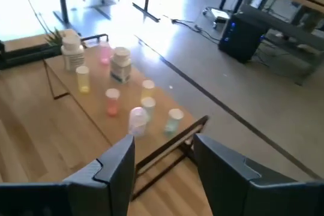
Query: Teleop check — nudging the hand 20 cm forward, would it still be short of the bottles at (120, 63)?
Result: yes
Query: In which direction and by how much should the end effector translate sideways to align with the bottles at (120, 63) (centimetres)? Count right as positive.
Result: -7.6
